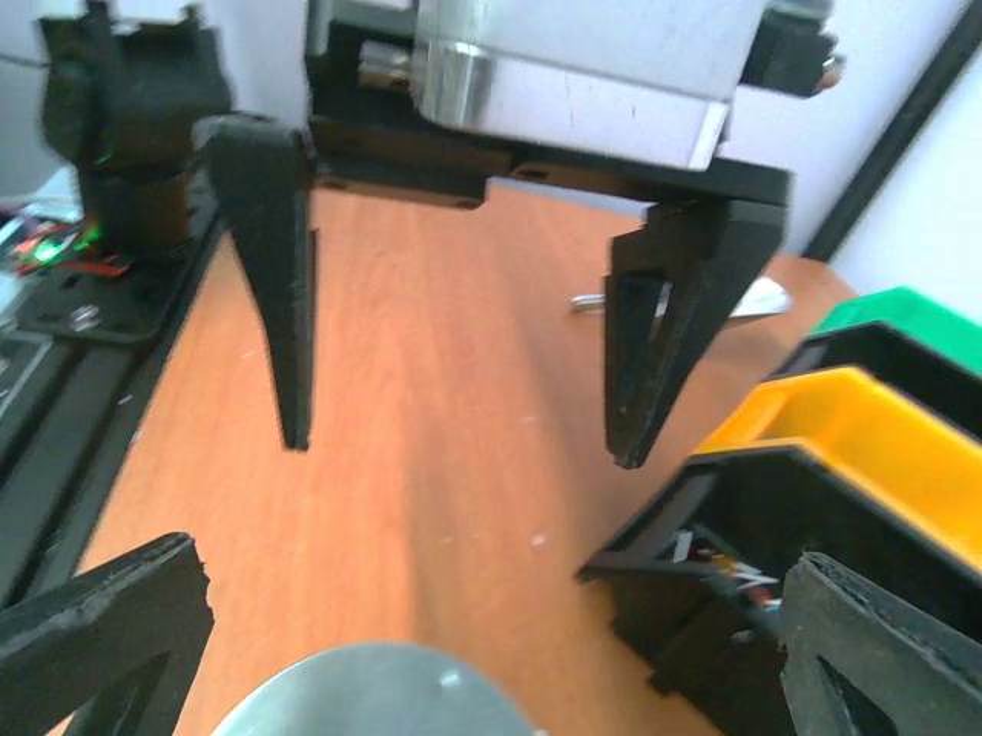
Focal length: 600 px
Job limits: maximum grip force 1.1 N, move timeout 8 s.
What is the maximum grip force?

The maximum grip force is 1.1 N.

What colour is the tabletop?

The tabletop is orange-brown.

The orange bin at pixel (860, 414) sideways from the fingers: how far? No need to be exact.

232 millimeters right

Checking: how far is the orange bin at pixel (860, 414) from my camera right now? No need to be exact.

385 millimeters

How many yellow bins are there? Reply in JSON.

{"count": 1}

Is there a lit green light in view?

Yes, on the left.

